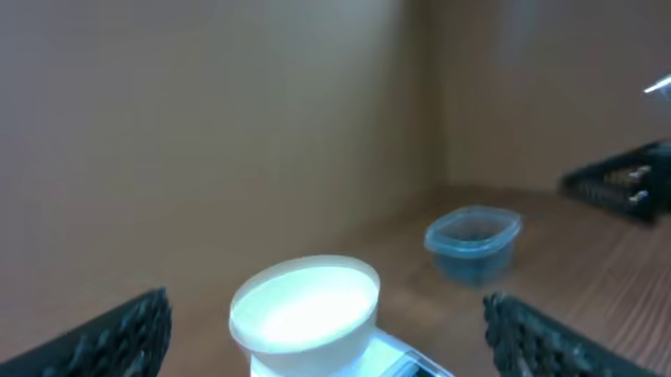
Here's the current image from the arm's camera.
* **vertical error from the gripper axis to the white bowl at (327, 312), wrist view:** 203 millimetres down.
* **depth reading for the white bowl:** 360 millimetres.
